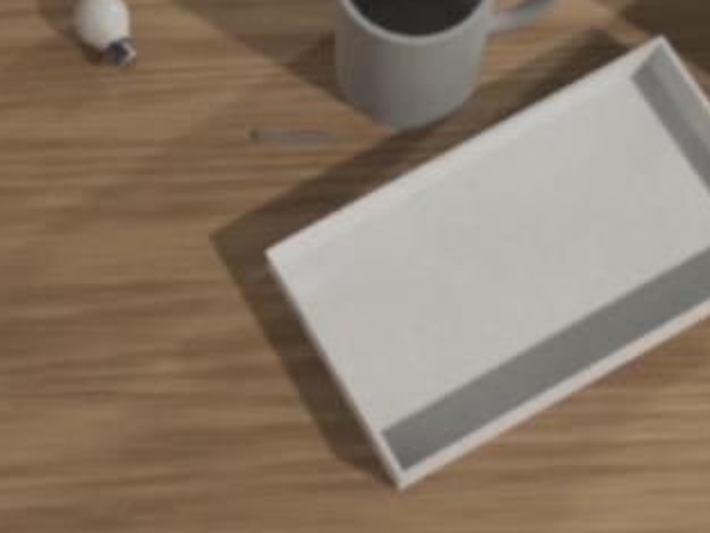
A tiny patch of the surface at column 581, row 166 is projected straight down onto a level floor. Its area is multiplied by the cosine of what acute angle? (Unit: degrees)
0 deg

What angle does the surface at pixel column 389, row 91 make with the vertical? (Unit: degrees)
0 deg

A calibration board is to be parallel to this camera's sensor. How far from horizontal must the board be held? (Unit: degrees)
18 deg

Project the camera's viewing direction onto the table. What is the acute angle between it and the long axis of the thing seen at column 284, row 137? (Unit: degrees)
90 deg

